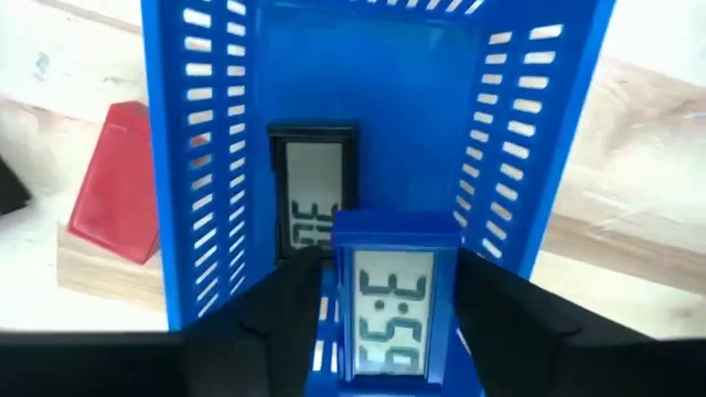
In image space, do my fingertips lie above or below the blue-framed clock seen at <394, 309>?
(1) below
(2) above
2
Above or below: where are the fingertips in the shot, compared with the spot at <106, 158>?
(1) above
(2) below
2
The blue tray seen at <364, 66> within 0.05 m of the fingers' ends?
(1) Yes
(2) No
2
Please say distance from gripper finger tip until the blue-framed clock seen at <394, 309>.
1.7 cm
